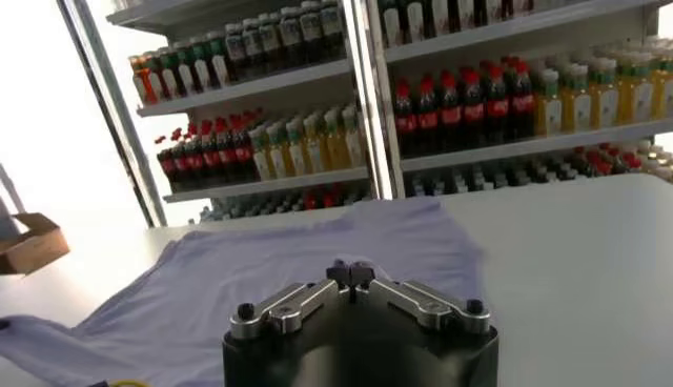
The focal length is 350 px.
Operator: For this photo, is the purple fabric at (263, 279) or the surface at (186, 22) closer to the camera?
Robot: the purple fabric at (263, 279)
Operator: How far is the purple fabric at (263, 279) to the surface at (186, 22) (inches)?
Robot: approx. 57.0 inches
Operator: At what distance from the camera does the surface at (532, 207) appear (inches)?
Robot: approx. 21.2 inches
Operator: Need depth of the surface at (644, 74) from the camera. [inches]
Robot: approx. 37.6 inches
